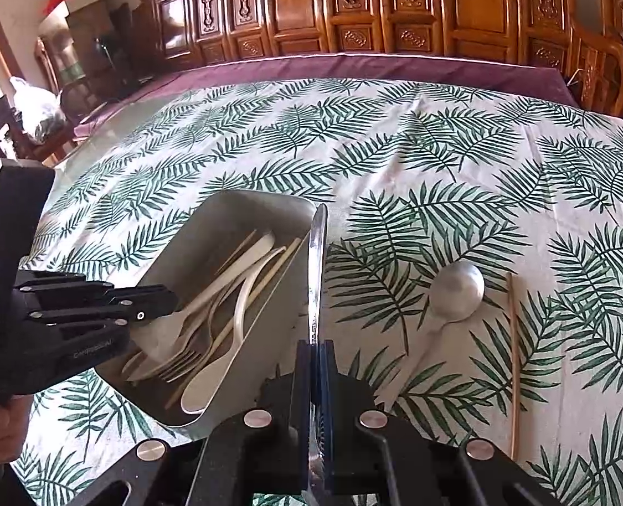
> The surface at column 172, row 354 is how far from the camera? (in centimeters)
about 25.9 centimeters
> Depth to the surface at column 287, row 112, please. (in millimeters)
about 544 millimeters
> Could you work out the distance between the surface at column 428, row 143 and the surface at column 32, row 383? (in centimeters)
about 46.1 centimeters
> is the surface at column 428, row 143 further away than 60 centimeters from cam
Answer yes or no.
no
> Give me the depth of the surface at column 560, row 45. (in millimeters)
about 747 millimeters
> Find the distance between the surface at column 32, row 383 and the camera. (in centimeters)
about 11.0 centimeters
